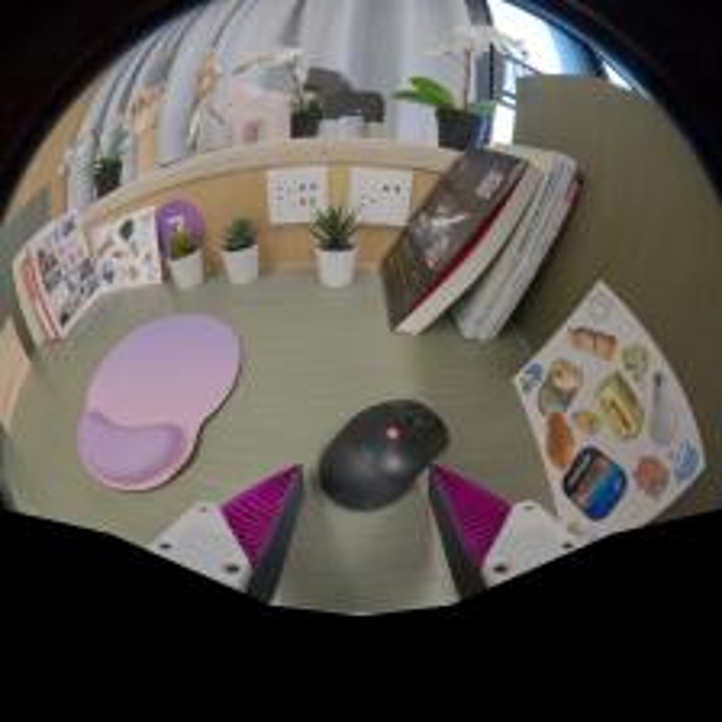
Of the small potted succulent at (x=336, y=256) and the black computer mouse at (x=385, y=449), the small potted succulent is taller.
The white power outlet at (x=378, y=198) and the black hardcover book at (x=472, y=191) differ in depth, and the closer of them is the black hardcover book.
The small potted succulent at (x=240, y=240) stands 0.09 meters high.
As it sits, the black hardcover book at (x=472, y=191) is 0.21 meters tall.
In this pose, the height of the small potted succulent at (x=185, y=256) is 0.09 meters.
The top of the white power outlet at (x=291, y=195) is 0.16 meters above the table.
